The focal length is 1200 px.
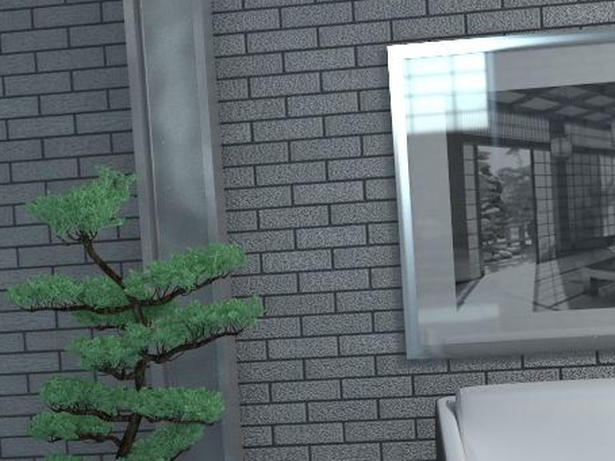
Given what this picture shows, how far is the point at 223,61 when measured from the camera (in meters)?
3.94

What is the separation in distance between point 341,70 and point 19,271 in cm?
127

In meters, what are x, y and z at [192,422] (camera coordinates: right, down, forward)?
(-0.27, 0.46, 2.83)

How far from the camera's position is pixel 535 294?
387 cm

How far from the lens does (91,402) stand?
2.88m

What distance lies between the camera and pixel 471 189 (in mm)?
3873

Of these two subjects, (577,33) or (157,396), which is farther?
(577,33)

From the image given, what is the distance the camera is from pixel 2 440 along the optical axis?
404 centimetres

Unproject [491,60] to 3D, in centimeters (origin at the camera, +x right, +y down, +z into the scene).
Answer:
(58, -54, 386)

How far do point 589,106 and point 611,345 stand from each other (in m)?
0.76

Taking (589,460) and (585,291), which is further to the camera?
(585,291)

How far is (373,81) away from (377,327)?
31.4 inches

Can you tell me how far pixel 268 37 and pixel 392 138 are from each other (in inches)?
20.5

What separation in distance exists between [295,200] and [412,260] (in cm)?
43

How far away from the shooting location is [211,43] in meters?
3.79

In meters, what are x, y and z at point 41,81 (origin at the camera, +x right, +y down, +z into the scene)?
(-0.89, -0.50, 3.99)

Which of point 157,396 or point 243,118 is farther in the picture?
point 243,118

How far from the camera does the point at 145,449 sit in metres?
2.91

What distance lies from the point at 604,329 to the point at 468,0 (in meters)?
1.13

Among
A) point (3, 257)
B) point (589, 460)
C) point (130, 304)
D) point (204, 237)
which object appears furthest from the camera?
point (3, 257)

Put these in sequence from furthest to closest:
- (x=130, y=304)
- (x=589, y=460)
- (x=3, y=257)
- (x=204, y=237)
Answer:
(x=3, y=257) > (x=204, y=237) > (x=589, y=460) > (x=130, y=304)

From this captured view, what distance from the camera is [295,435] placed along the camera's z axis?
13.0ft

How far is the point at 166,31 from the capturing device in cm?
374
